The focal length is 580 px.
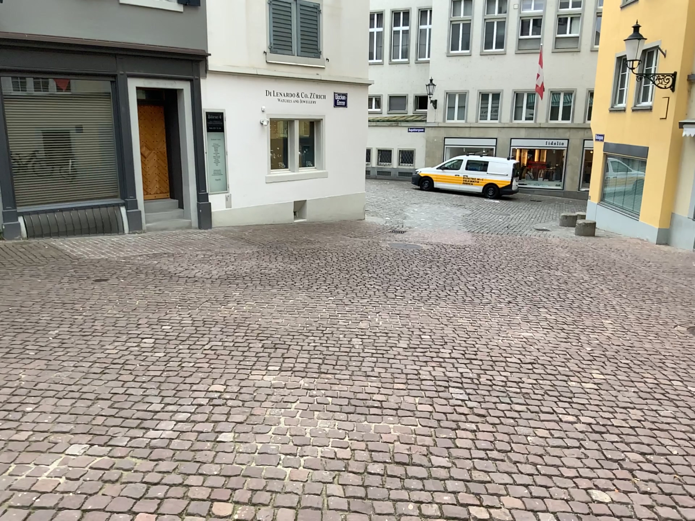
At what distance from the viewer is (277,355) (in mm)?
4785

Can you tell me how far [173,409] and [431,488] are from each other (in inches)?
64.7

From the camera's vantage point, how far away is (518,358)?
16.4 ft

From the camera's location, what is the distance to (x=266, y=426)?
3.35 meters

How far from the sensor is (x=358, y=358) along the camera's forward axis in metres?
4.82

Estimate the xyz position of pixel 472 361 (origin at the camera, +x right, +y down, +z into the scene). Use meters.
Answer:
(1.10, 0.84, 4.87)

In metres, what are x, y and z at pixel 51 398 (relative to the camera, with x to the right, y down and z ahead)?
(-1.82, 0.87, 3.63)

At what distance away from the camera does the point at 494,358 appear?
4.97m

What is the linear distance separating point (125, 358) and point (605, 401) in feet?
11.9

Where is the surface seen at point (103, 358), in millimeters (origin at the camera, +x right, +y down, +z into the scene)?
(-1880, 768, 4559)

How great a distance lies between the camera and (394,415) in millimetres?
3611

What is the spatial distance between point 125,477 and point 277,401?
1162 mm

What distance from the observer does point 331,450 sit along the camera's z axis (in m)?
3.10

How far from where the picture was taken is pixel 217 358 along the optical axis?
4.64 meters

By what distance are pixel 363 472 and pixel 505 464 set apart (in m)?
0.79

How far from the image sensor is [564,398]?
13.5 feet

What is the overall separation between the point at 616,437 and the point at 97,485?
2926 mm
